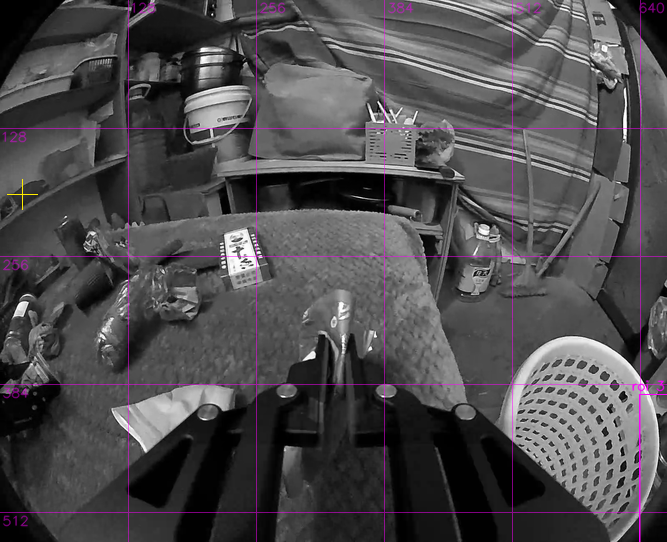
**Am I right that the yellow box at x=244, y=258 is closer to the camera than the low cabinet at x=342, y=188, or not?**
yes

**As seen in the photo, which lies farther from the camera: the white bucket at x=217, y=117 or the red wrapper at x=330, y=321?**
the white bucket

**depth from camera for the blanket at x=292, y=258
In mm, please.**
335 mm

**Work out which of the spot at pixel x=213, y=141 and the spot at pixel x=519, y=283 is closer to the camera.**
the spot at pixel x=213, y=141

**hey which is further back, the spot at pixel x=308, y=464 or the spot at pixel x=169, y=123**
the spot at pixel x=169, y=123

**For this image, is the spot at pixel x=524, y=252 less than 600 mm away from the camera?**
no

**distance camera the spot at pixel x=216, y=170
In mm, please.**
871 mm

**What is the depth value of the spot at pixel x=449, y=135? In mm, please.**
792 mm

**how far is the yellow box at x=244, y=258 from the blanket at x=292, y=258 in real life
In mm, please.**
64 mm

